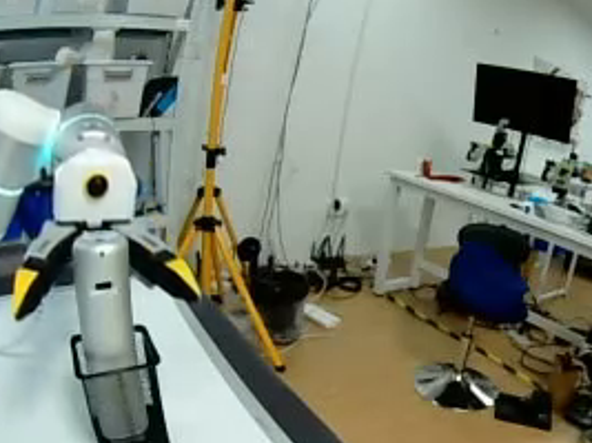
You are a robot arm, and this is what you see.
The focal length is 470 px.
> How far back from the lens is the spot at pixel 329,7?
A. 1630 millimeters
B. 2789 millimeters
B
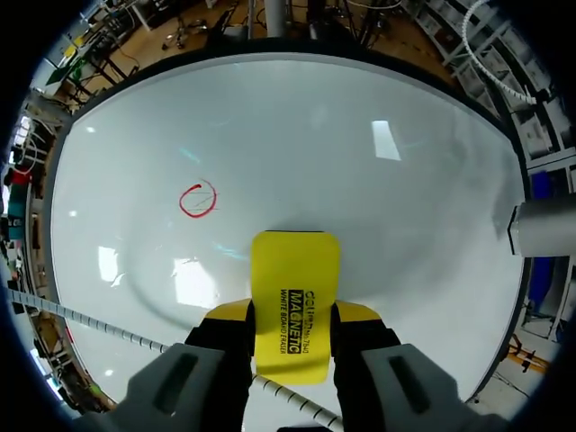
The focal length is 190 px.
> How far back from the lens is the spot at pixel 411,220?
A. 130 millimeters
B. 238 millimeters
A
